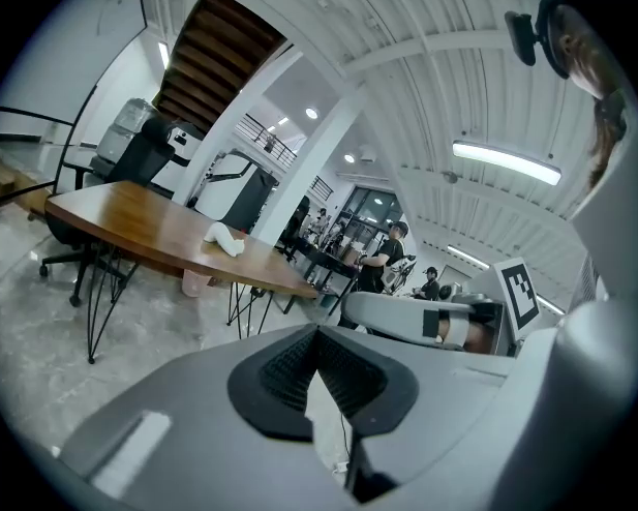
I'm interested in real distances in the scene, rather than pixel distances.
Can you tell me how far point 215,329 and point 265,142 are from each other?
7560 millimetres

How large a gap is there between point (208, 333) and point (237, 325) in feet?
0.92

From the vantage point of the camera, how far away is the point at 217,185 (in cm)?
138.8

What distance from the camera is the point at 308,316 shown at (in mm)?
2047

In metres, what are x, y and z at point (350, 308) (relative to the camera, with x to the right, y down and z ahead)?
(0.025, 0.043, 0.121)

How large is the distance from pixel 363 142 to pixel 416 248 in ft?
15.23

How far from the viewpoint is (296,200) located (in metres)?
1.49

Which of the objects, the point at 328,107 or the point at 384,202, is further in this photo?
the point at 384,202

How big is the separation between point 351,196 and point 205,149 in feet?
26.37

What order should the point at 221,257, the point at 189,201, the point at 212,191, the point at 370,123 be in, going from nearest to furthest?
the point at 221,257 < the point at 212,191 < the point at 370,123 < the point at 189,201

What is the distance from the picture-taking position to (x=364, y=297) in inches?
4.67

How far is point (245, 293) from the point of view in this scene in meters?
1.60

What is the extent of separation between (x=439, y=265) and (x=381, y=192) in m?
4.49

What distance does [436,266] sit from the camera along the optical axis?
4.66 meters

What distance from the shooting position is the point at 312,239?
1.96 meters

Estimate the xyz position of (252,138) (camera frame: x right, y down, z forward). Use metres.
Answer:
(-2.819, -5.038, 5.398)

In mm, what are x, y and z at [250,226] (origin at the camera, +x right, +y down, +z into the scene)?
(-824, -355, 1770)

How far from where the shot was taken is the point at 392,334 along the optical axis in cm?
10.3

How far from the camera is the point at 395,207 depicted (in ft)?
21.63

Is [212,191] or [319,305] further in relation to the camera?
[319,305]

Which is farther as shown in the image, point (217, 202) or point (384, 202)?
point (384, 202)

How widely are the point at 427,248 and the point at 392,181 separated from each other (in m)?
3.62

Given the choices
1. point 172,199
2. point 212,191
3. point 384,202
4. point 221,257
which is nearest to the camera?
point 221,257
